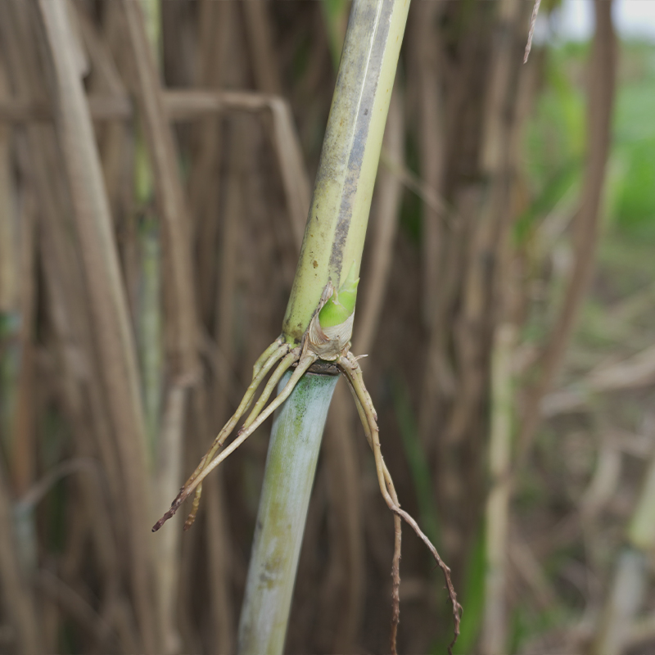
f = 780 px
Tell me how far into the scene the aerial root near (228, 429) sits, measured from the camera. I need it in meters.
Around 0.302 meters.
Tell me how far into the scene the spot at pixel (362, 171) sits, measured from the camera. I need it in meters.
Around 0.285 meters.
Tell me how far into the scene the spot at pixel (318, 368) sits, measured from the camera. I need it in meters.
Around 0.307 meters.
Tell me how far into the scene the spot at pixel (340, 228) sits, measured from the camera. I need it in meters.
Around 0.286 meters.
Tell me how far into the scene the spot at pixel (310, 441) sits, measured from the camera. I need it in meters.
Around 0.313 meters.
